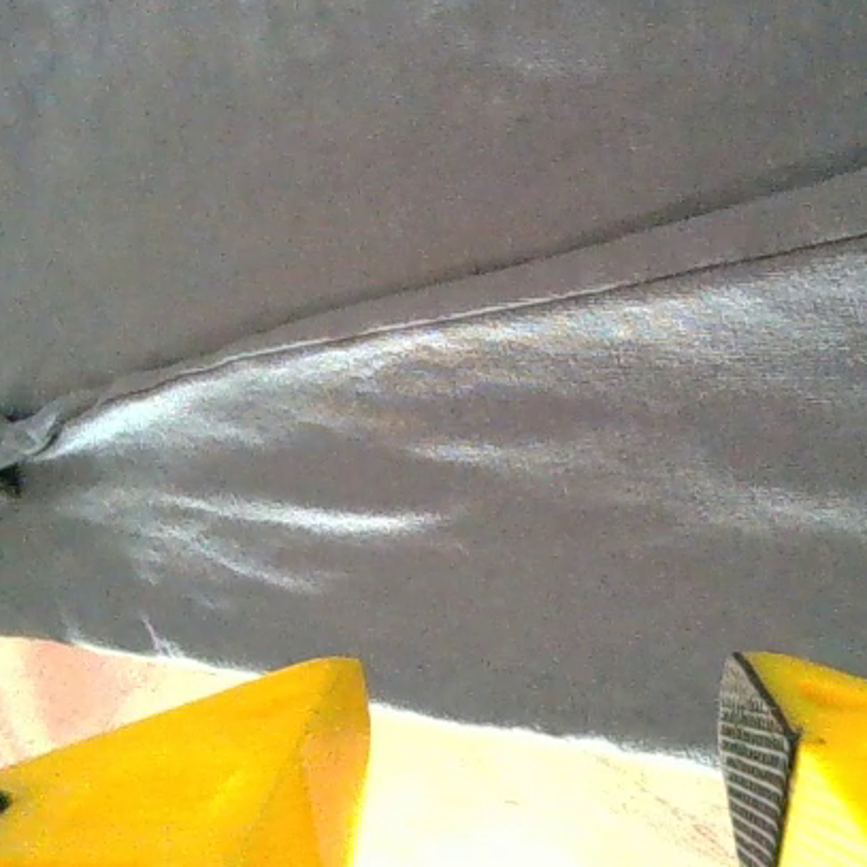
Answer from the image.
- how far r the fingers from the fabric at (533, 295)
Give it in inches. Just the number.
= 4.2
